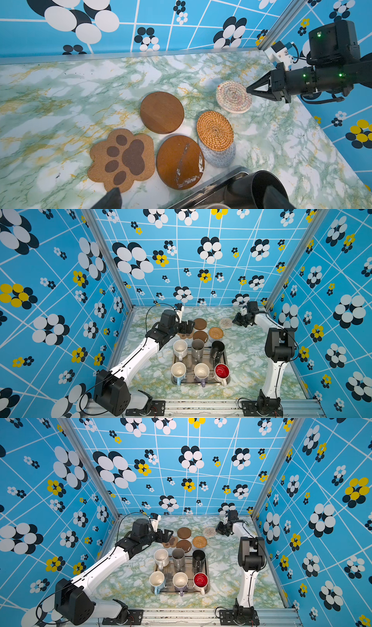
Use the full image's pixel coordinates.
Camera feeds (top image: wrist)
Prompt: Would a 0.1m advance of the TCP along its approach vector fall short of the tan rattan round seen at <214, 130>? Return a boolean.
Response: true

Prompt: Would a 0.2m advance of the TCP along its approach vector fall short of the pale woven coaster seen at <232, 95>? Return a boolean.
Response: true

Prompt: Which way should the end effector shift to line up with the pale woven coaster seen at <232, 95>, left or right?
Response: The pale woven coaster seen at <232, 95>? right.

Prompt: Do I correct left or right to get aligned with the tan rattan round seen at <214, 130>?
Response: Pretty sure it's right.

